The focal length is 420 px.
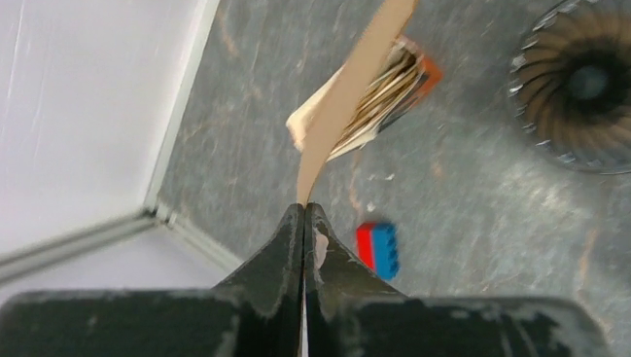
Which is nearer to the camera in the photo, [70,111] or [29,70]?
[29,70]

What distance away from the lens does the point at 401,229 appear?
52.6cm

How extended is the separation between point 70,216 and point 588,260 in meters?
0.660

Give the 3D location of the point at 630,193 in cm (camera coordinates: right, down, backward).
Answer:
(31.1, 1.4, -41.7)

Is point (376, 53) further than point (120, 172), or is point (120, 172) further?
point (120, 172)

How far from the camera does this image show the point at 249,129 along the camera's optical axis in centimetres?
59.4

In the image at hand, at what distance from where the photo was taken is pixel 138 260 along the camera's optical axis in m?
0.663

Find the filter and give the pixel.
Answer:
[361,66]

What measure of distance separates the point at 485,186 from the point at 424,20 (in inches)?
7.80

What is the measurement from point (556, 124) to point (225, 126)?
1.437 feet

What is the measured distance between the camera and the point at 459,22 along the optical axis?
1.481 feet

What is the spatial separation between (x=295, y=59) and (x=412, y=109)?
16.7cm

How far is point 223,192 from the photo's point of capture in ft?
2.082

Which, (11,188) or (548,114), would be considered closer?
(548,114)

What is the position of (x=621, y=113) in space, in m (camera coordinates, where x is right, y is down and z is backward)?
(0.206, -0.044, -0.281)

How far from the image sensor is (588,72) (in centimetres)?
30.5

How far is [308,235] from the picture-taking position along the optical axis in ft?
0.367

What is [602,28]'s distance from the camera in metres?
0.270
